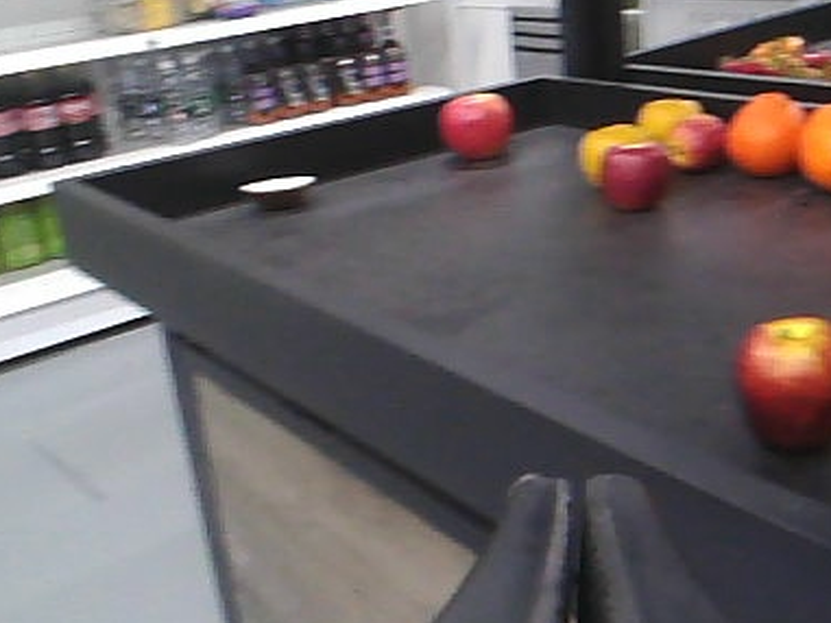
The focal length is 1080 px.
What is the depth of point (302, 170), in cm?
140.3
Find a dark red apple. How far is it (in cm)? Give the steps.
Position in the image: (476, 120)
Endpoints: (439, 126), (511, 126)
Apparent size = 511 - 439 = 72 px
Real size ~ 9.6 cm
Distance from the camera = focal length * real size / apparent size = 1080 * 9.6 / 72 = 144.0 cm
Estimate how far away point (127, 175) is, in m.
1.252
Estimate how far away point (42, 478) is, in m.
2.182
